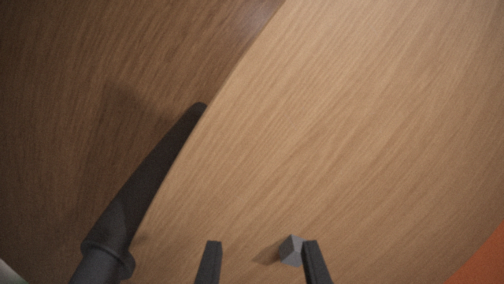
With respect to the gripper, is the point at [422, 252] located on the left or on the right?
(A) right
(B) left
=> (A) right
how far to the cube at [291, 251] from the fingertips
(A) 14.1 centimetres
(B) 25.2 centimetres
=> (A) 14.1 centimetres
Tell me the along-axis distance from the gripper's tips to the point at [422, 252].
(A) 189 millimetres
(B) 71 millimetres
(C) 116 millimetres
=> (C) 116 millimetres
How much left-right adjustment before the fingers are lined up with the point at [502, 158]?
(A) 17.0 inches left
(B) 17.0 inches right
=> (B) 17.0 inches right
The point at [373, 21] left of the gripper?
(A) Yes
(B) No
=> (B) No
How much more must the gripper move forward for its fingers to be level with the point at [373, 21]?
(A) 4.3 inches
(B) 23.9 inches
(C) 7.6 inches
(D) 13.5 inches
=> (A) 4.3 inches
